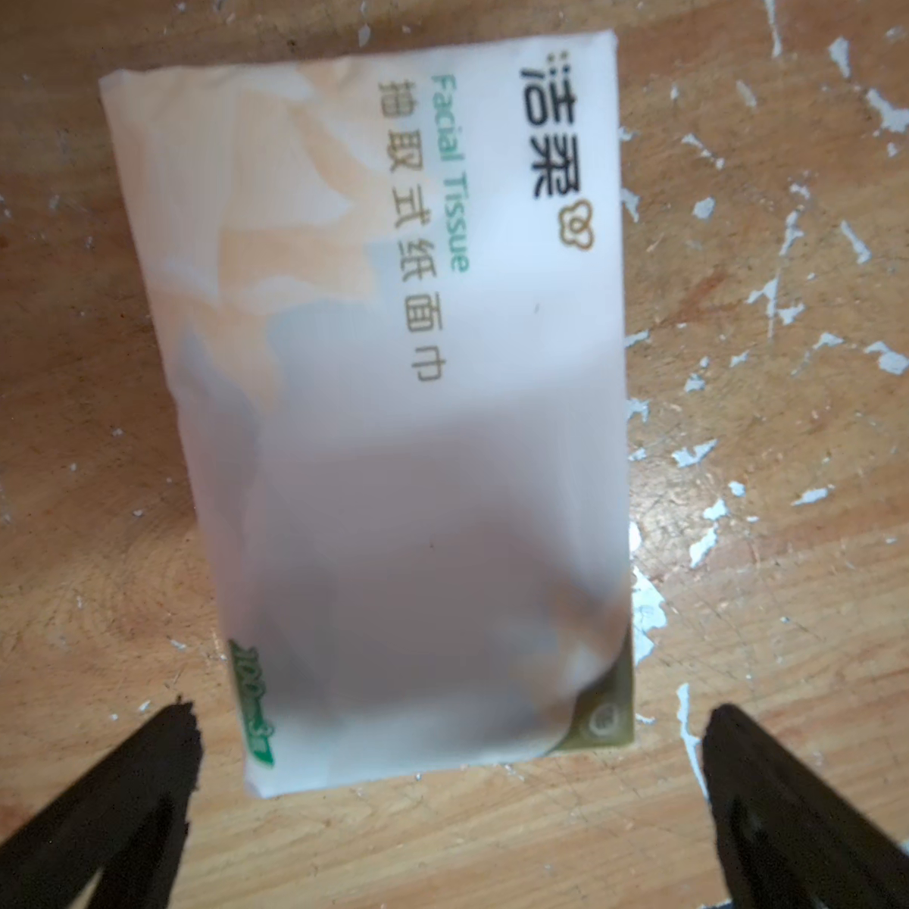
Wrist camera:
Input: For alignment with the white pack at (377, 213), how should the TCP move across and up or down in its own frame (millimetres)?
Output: Left 11 millimetres, up 81 millimetres.
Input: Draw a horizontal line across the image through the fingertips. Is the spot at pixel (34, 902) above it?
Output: No.
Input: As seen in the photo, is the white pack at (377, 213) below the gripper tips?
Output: No.
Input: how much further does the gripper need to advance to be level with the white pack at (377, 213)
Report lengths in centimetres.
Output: Approx. 3.0 centimetres.
